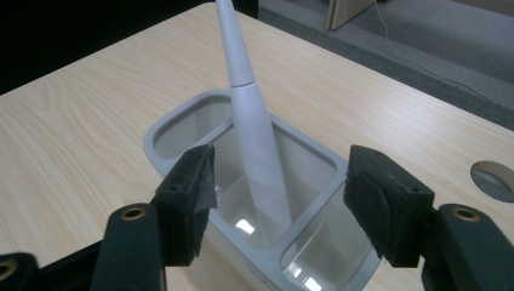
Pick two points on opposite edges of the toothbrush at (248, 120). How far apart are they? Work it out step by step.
Real span ≈ 2.2 cm
Edges: (235, 124), (269, 116)
Span in the image = √((269 - 235)² + (124 - 116)²) = 35 px
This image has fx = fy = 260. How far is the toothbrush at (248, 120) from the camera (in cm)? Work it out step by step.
Depth = focal length · real span / span in the image = 260 · 2.2 / 35 = 16.3 cm
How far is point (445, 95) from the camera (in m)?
1.065
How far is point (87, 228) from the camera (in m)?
0.248
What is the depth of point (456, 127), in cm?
30.5
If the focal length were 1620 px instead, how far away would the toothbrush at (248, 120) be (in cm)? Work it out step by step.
Depth = focal length · real span / span in the image = 1620 · 2.2 / 35 = 101.8 cm
